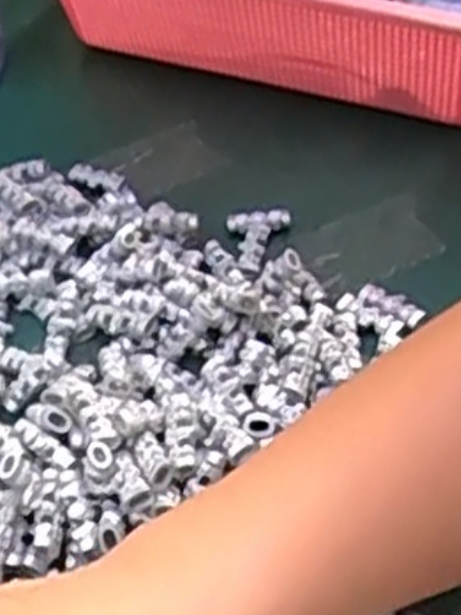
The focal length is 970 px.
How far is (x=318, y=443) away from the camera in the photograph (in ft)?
0.924

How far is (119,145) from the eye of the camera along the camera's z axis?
0.515 metres

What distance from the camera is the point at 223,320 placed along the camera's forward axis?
1.314ft

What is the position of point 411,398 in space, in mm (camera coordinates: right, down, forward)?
(54, 27, 288)

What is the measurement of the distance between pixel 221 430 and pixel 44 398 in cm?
7.3

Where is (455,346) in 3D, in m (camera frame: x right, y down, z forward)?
(0.070, 0.012, 0.299)

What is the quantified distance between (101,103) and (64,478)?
0.268m

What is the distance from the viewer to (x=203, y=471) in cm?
34.4

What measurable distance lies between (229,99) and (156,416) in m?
0.230

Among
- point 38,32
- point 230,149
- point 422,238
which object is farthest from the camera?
point 38,32

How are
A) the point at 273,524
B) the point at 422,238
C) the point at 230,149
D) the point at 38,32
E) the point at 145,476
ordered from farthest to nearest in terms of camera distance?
the point at 38,32 → the point at 230,149 → the point at 422,238 → the point at 145,476 → the point at 273,524

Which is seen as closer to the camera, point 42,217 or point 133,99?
point 42,217

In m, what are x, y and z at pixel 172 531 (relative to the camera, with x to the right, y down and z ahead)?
(-0.016, 0.062, 0.272)

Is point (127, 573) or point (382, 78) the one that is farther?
point (382, 78)

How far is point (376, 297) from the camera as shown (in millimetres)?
413

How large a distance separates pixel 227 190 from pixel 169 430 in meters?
0.161

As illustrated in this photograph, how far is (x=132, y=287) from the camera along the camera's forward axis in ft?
1.370

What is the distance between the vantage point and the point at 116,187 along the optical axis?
1.541ft

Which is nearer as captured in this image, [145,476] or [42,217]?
[145,476]

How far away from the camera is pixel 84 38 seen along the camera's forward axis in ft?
1.816

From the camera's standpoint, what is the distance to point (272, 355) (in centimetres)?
39.1

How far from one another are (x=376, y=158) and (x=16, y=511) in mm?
258

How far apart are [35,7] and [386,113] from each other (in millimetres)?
236
